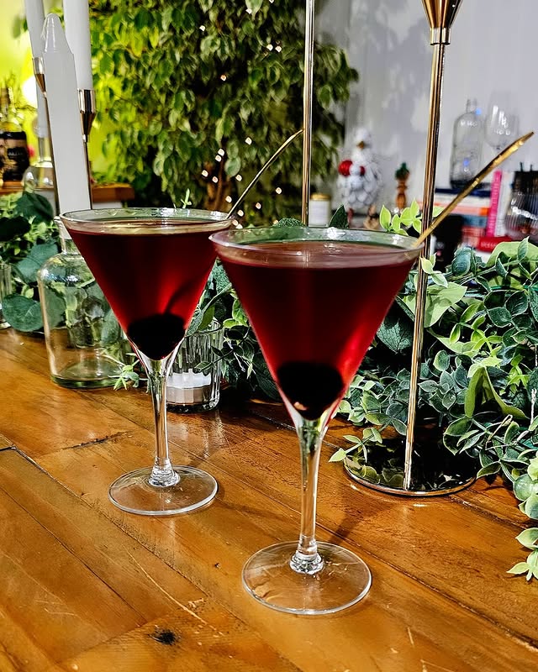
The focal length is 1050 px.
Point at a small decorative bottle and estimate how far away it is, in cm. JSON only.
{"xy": [78, 322], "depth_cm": 75.7}
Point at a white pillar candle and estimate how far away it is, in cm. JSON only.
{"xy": [65, 120], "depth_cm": 70.6}
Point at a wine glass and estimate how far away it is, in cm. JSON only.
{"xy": [312, 375], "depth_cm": 50.9}
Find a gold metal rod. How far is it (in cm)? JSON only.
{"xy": [420, 275], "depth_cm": 57.8}
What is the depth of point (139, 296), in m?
0.572
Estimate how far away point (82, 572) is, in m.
0.524
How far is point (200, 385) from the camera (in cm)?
68.4
